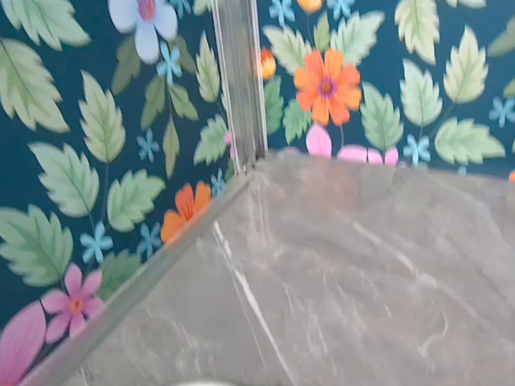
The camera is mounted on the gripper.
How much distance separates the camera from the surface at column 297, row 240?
That's 376 millimetres.
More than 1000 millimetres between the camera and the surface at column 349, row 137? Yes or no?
No
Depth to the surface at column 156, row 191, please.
Somewhere near 467 millimetres.
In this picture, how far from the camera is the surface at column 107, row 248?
419 millimetres.
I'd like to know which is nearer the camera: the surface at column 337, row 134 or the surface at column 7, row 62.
The surface at column 7, row 62 is the nearer one.
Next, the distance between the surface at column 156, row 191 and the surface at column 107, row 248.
I'd say 76 millimetres.
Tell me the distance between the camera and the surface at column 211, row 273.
About 356 millimetres from the camera.
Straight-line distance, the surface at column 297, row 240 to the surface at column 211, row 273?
Close to 79 millimetres.
